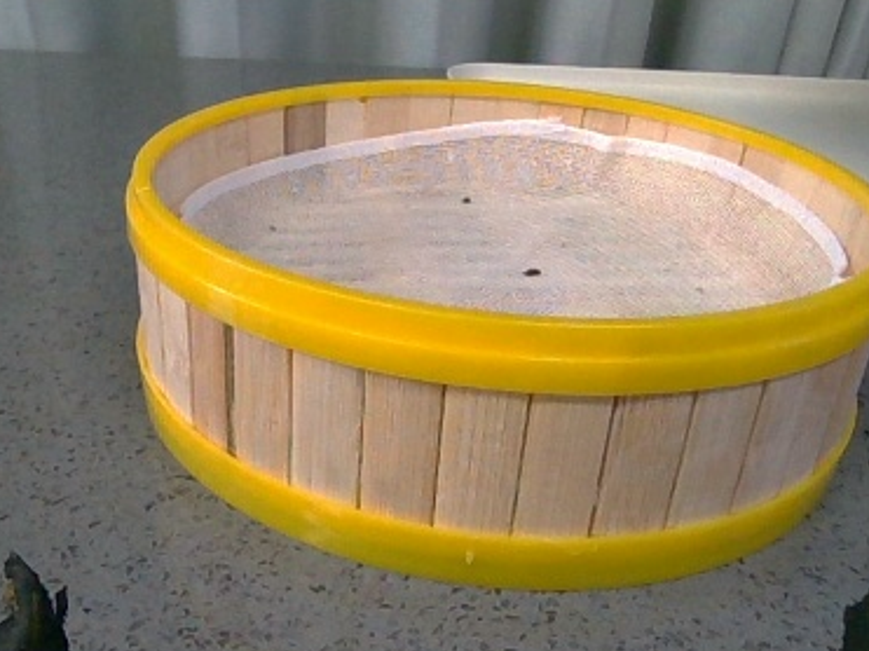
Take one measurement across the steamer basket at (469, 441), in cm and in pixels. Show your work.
True size ≈ 18.0 cm
Edge pixels: (141, 300), (864, 369)
Size in the image = sqrt((864 - 141)^2 + (369 - 300)^2) = 726 px
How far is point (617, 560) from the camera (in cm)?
21.4
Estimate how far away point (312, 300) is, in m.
0.196
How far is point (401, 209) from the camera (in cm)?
35.2
